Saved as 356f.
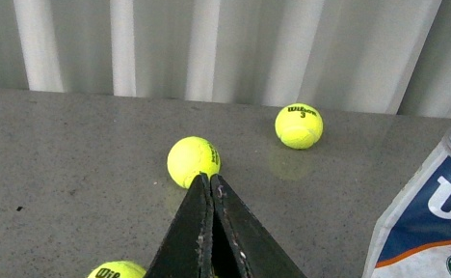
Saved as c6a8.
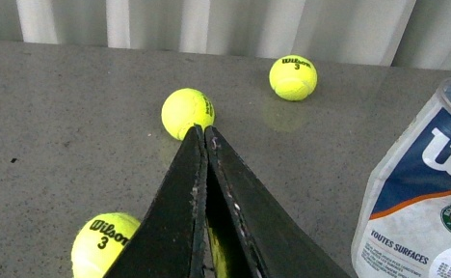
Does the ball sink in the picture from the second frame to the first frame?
Yes

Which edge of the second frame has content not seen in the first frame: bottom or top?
Bottom

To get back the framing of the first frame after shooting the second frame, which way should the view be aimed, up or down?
Up

